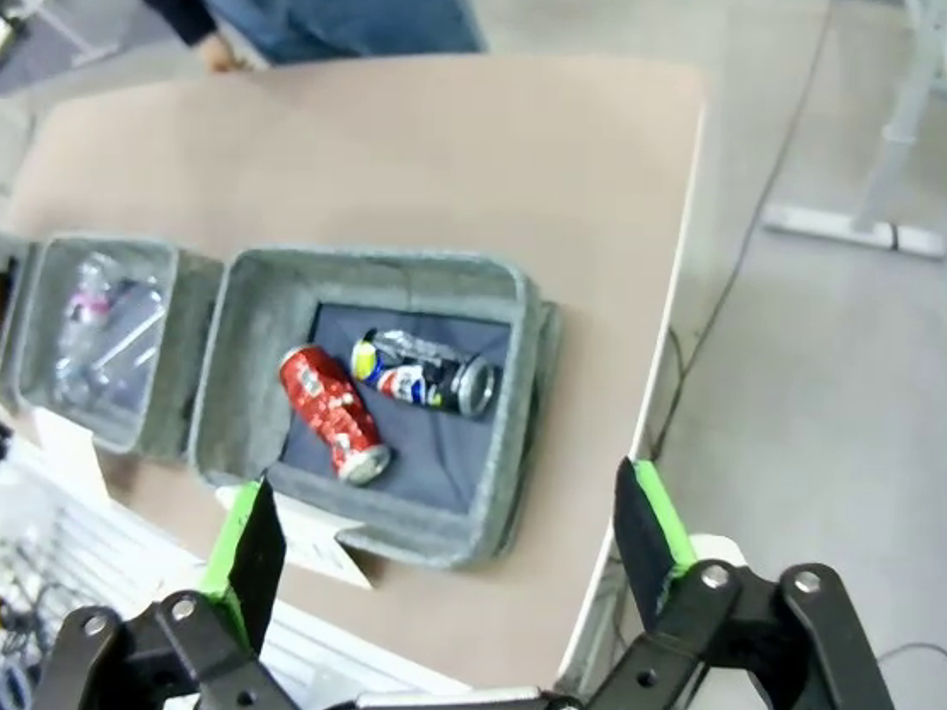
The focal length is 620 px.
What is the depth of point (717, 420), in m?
1.09
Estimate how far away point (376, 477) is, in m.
0.53
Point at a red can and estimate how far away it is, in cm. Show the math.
Position in the image: (325, 398)
Opposite edges: (311, 427), (358, 399)
Span in the image = sqrt((358 - 311)^2 + (427 - 399)^2) = 55 px
Actual span ≈ 4.8 cm
Depth = focal length * actual span / span in the image = 620 * 4.8 / 55 = 54.1 cm
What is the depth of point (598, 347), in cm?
47.5
